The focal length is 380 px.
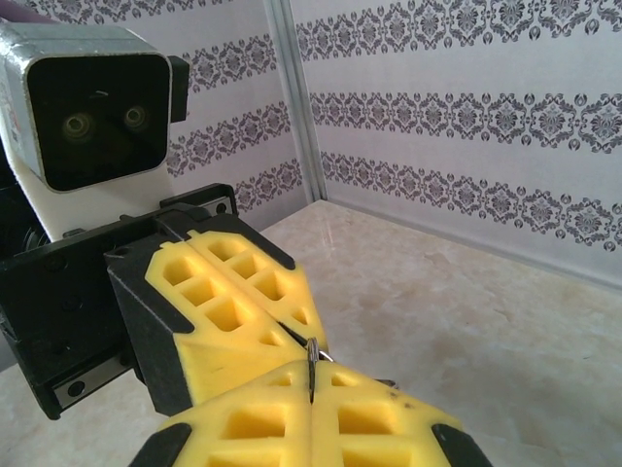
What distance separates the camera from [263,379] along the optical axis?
80 mm

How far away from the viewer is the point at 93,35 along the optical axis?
0.374ft

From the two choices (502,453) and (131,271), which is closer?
(131,271)

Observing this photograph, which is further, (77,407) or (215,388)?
(77,407)

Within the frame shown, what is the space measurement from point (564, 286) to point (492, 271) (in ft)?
0.305

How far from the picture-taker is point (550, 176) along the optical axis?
52.5 centimetres

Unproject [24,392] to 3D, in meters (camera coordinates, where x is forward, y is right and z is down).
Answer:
(0.546, -0.414, 0.224)

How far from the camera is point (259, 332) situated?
10.9 cm

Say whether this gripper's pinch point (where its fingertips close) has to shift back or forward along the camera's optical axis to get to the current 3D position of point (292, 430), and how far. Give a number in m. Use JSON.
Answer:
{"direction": "back", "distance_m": 0.031}

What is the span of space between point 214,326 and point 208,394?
2.0 centimetres

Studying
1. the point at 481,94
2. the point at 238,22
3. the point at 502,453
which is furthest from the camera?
the point at 238,22

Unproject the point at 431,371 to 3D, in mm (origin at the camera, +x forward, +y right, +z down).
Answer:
(444, 141, 156)

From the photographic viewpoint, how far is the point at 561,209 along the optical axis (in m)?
0.533

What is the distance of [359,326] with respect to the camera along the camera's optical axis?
53.2cm

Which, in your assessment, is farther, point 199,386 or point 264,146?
point 264,146

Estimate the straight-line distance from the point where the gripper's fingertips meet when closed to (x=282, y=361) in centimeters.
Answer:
1.4

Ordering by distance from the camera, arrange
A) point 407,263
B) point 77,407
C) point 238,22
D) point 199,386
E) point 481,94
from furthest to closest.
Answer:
1. point 238,22
2. point 407,263
3. point 481,94
4. point 77,407
5. point 199,386

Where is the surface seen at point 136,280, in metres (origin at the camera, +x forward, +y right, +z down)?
(0.116, -0.053, 0.013)

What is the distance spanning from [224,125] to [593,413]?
72.5cm

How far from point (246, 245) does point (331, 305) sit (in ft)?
1.503

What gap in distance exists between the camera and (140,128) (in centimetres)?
12.8

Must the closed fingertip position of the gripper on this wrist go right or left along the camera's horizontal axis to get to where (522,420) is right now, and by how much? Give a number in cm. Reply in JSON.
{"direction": "right", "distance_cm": 20.8}

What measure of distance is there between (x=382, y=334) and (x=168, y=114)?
43.7 cm

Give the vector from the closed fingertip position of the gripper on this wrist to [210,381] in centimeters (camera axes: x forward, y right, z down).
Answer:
(1.3, -2.9, 0.5)

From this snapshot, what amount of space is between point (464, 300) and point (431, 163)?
258 millimetres

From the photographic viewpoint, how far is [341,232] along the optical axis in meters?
0.765

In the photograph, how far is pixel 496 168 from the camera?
1.911 feet
